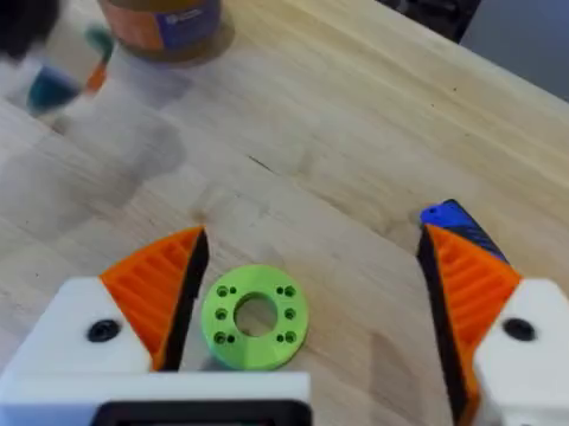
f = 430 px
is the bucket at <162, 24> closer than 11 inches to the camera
Nope.

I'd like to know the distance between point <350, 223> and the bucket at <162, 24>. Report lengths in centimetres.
About 27.3 centimetres.

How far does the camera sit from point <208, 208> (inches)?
About 16.7 inches.

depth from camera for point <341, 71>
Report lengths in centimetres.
About 52.2 centimetres.

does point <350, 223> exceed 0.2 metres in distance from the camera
Yep.

